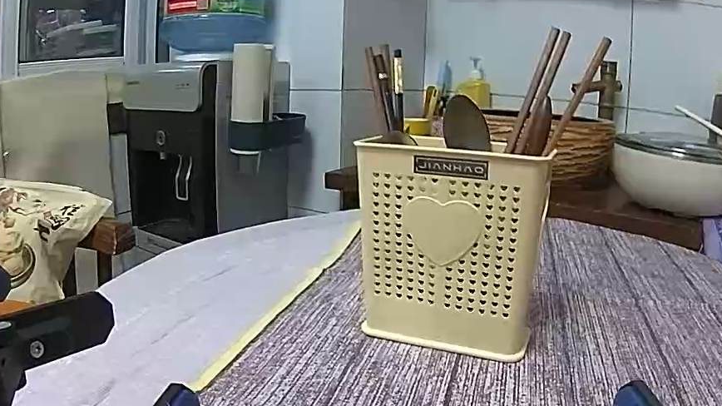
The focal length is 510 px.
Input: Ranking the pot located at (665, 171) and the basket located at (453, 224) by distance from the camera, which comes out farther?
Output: The pot, by depth.
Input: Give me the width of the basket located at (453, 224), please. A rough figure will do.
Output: About 13 centimeters across.
